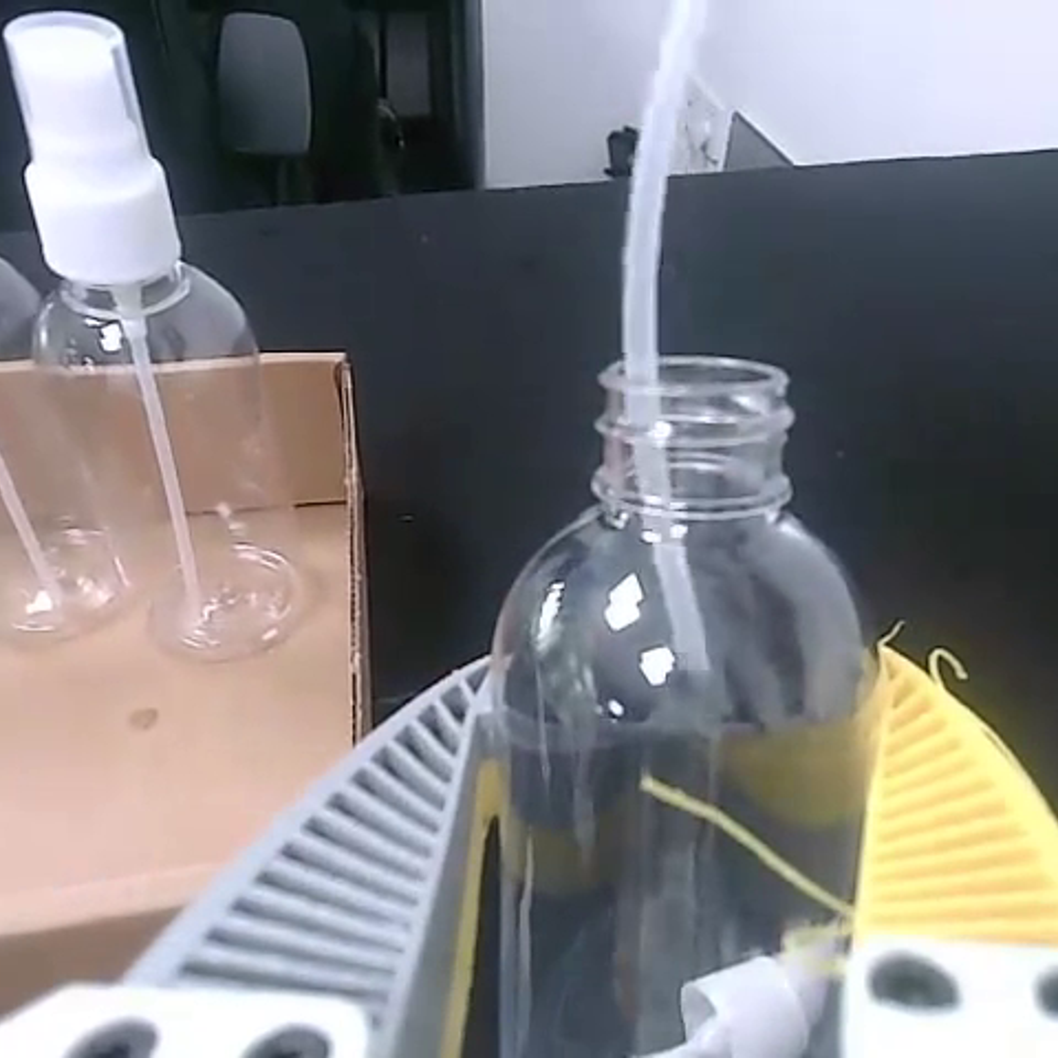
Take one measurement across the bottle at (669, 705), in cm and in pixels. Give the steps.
Real span ≈ 4.1 cm
Edges: (497, 710), (879, 701)
Span in pixels = sqrt((879 - 497)^2 + (710 - 701)^2) = 382 px
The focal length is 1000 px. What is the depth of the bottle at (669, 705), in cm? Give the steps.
Distance = focal length * real span / span in pixels = 1000 * 4.1 / 382 = 10.7 cm
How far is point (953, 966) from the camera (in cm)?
7.4
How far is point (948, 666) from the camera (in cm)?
29.0
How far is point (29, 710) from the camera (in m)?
0.25
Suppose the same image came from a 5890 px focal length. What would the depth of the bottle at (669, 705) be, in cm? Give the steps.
Distance = focal length * real span / span in pixels = 5890 * 4.1 / 382 = 63.2 cm
